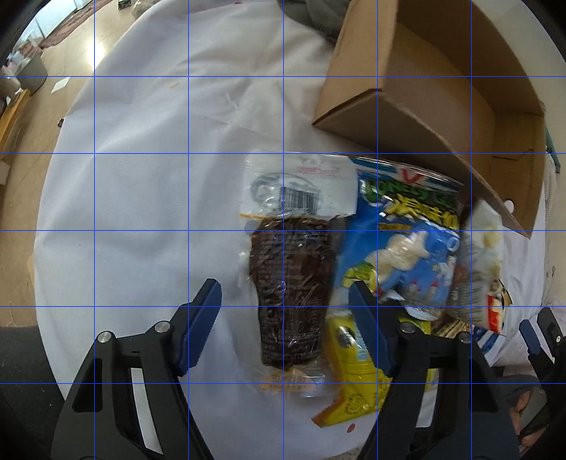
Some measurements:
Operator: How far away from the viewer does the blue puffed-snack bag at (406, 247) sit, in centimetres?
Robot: 11.2
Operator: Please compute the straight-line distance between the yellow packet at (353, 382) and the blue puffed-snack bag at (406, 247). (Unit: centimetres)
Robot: 8.4
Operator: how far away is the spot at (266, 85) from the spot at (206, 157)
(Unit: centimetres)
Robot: 8.1
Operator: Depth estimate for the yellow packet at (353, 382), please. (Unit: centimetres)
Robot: 9.5
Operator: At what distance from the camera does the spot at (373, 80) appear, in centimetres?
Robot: 6.8
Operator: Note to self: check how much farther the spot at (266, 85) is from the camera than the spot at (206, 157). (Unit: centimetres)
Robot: 2.0
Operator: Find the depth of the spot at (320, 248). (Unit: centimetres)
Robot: 11.4
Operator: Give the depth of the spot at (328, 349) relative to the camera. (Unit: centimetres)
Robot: 11.5
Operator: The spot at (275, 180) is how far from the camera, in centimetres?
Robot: 12.9
